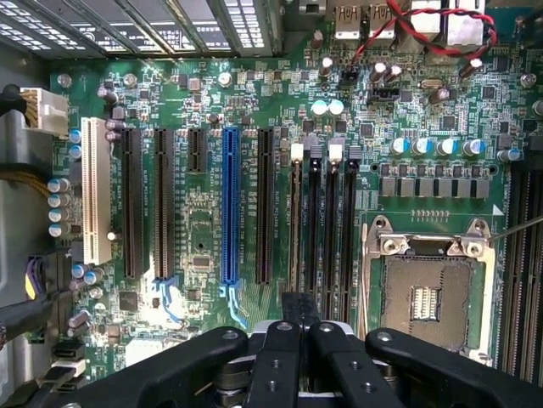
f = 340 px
Quick one: depth of the ram at pixel (329, 229) (inches)? Number only.
7.7
Can you tell how far the blue socket at pixel (230, 203) is from the camera (inches)? Number only.
7.6
If I'm looking through this camera, how far away is the CPU socket at pixel (428, 281) (inches)? Number only.
7.6
what is distance of the spot at pixel (519, 341) to the camera
Answer in inches. Number only.
7.6
Give the 3D distance separating the ram at pixel (329, 229) and the CPU socket at pixel (428, 281). Answer in inches. Number only.
2.6
What is the true 3D distance from the spot at pixel (327, 81) to the blue socket at pixel (230, 203) (inches)? Number only.
3.5
I need the actual distance from the spot at pixel (370, 370) to the spot at pixel (461, 57), not the on-screen one. Answer in inches. Number only.
6.9
